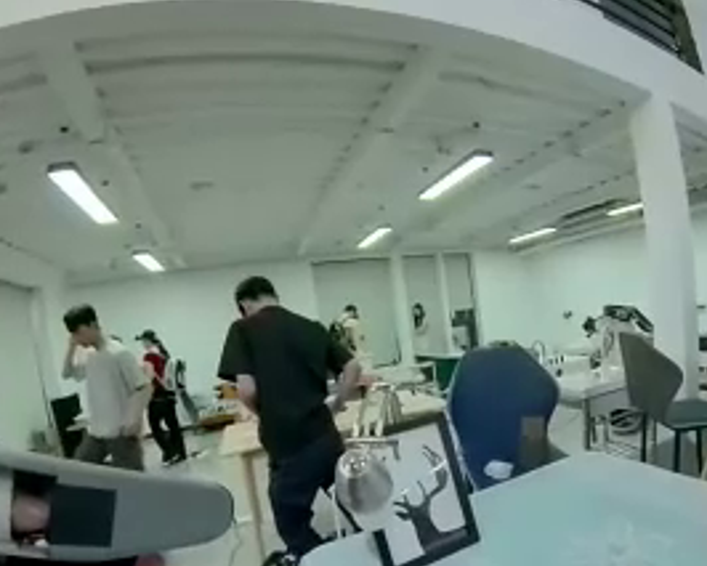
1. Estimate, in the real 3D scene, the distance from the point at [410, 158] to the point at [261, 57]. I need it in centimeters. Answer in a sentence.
My estimate is 189 cm.
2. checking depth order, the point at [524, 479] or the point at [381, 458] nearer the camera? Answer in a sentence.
That would be the point at [381, 458].
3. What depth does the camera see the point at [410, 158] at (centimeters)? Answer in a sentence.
The depth is 389 cm.
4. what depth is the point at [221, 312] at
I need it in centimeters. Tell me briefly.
561 cm, roughly.
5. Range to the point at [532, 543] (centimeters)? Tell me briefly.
Around 42 cm.
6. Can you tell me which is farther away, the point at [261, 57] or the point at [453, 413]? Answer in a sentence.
My answer is the point at [261, 57].
